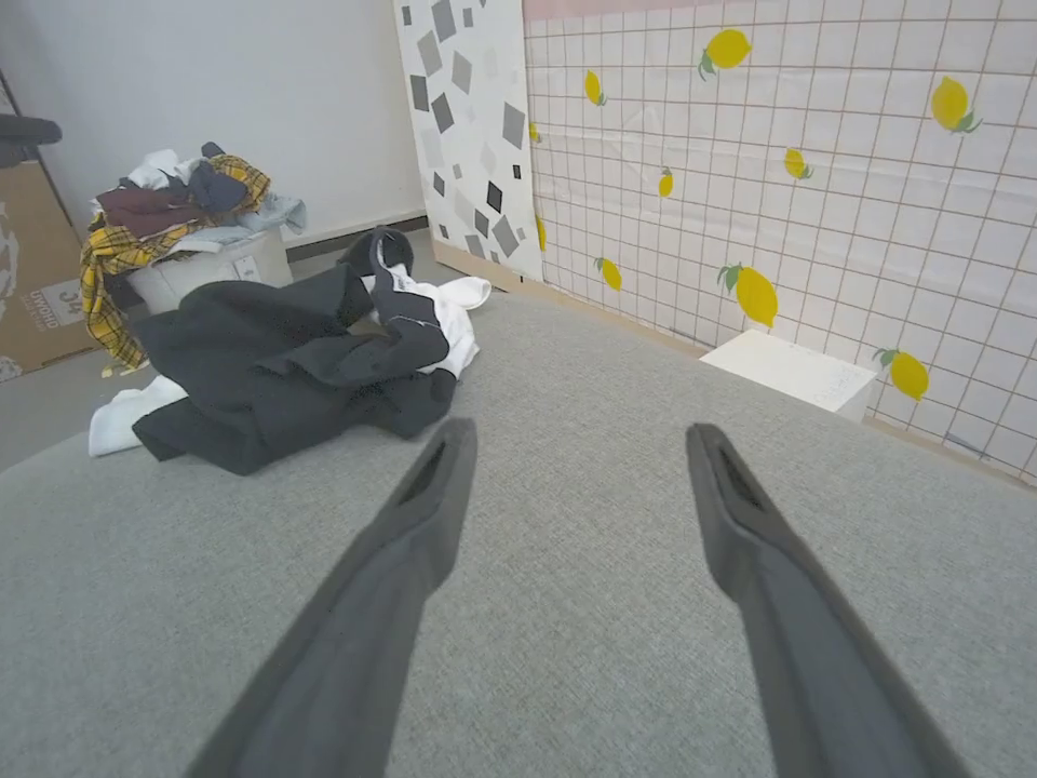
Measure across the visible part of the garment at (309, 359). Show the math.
Actual span: about 14.9 cm
Edge pixels: (185, 388), (442, 330)
Span in pixels = sqrt((442 - 185)^2 + (388 - 330)^2) = 263 px
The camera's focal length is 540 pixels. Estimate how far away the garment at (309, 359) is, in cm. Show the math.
Depth = focal length * actual span / span in pixels = 540 * 14.9 / 263 = 30.6 cm
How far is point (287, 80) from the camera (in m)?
1.597
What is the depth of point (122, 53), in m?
1.350
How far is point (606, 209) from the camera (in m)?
1.085
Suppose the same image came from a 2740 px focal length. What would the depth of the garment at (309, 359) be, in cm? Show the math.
Depth = focal length * actual span / span in pixels = 2740 * 14.9 / 263 = 155.2 cm
